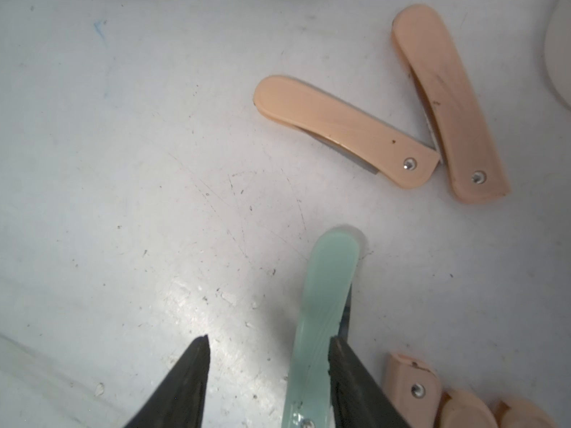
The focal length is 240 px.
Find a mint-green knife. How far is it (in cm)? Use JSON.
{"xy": [334, 257], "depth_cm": 12.0}
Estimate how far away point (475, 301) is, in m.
0.113
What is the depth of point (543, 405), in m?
0.104
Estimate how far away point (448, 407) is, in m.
0.103
